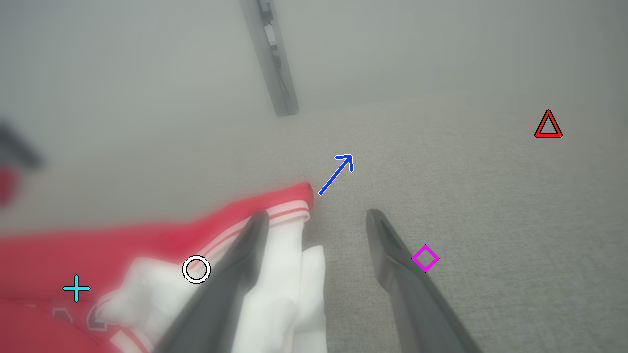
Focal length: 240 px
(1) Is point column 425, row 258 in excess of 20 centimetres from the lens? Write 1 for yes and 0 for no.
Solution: 0
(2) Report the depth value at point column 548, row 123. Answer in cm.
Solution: 23.1
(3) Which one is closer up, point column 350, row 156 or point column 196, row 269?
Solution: point column 196, row 269
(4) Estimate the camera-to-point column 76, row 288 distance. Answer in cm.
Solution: 18.4
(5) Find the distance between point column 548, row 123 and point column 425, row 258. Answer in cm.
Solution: 20.8
